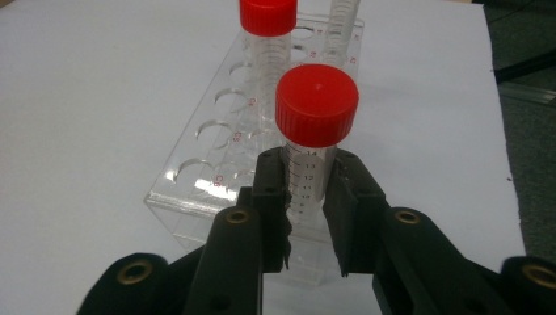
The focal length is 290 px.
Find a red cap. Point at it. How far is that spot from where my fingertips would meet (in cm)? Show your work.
Where the fingertips would meet: pixel (300, 179), depth ≈ 11.2 cm
Red cap: pixel (317, 95), depth ≈ 6.4 cm
Ahead = object depth - fingertip depth = 6.4 - 11.2 = -4.8 cm
Right of the fingertips ≈ 0.0 cm
Down from the fingertips ≈ -2.2 cm
Straight-line distance = √(ahead² + right² + down²) = √((-4.8)² + 0.0² + (-2.2)²) = 5.3 cm
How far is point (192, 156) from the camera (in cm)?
13.2
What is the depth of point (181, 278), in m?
0.064
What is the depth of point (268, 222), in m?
0.076
